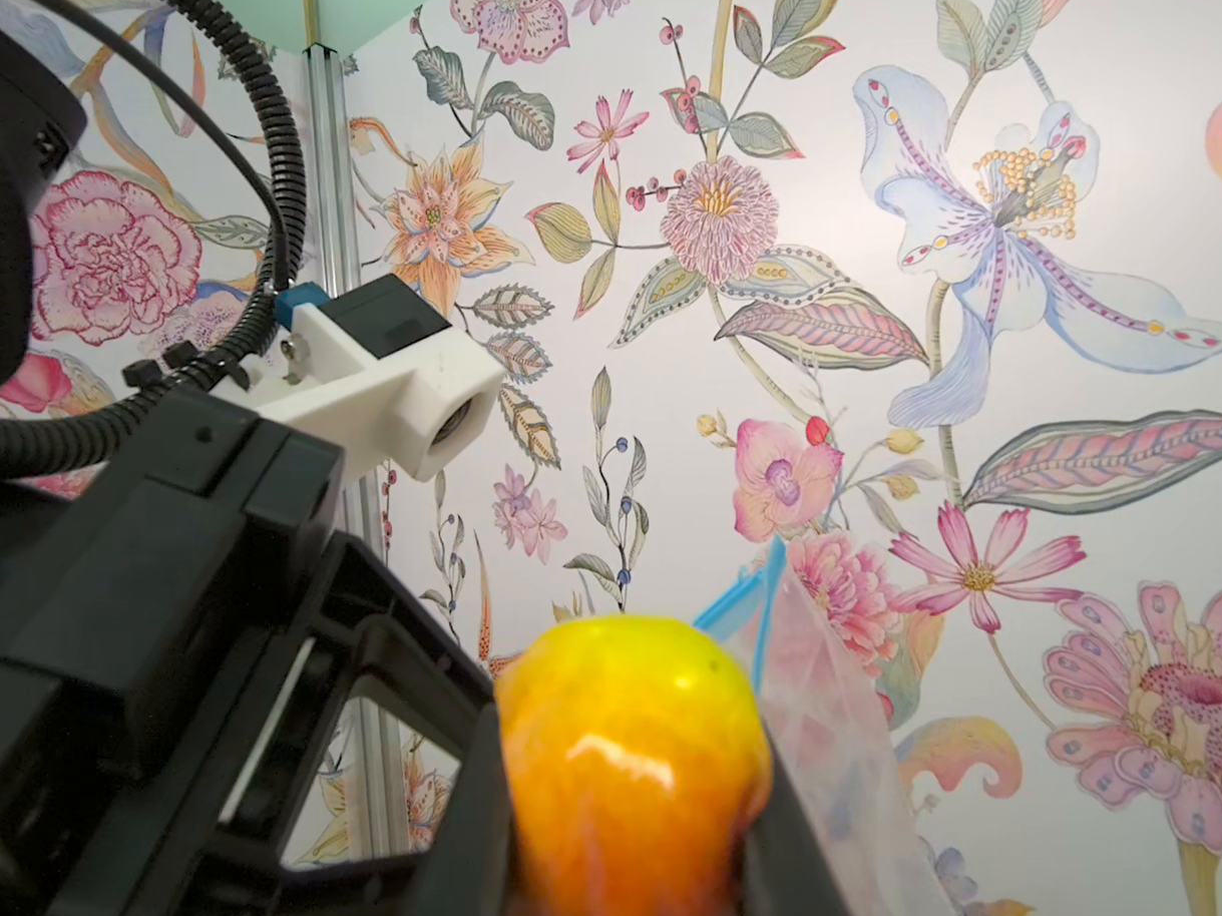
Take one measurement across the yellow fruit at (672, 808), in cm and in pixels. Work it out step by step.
Actual span: about 2.6 cm
Opposite edges: (513, 808), (761, 808)
Apparent span = 761 - 513 = 248 px
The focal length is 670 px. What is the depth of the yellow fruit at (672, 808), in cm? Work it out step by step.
Distance from the camera = focal length * actual span / apparent span = 670 * 2.6 / 248 = 7.0 cm
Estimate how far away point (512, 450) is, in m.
0.625
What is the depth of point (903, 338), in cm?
45.0
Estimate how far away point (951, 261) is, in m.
0.438
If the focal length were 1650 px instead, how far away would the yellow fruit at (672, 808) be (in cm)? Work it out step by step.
Distance from the camera = focal length * actual span / apparent span = 1650 * 2.6 / 248 = 17.3 cm
